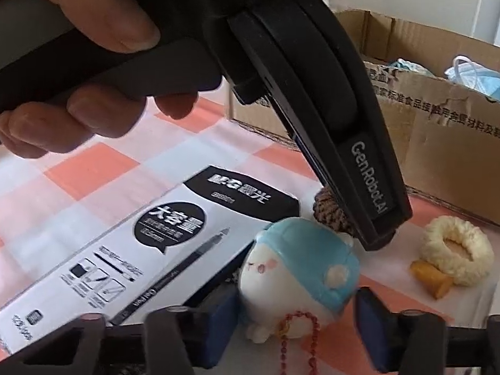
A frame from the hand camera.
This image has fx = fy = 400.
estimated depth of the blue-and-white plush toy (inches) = 5
